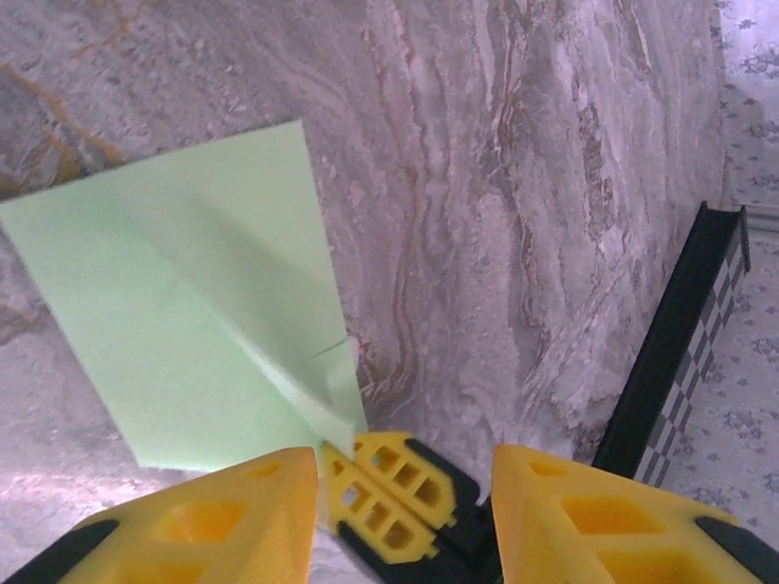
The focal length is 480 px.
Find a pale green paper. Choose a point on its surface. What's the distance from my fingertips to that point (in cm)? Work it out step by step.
Where the fingertips would meet: at (402, 472), depth ≈ 9.3 cm
Pale green paper: at (179, 267), depth ≈ 16.2 cm
Ahead = object depth - fingertip depth = 16.2 - 9.3 = 6.9 cm
Right of the fingertips ≈ -7.5 cm
Down from the fingertips ≈ -4.4 cm
Total distance = √(ahead² + right² + down²) = √(6.9² + (-7.5)² + (-4.4)²) = 11.1 cm
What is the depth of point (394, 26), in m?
0.197
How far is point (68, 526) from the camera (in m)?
0.159
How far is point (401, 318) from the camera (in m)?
0.248
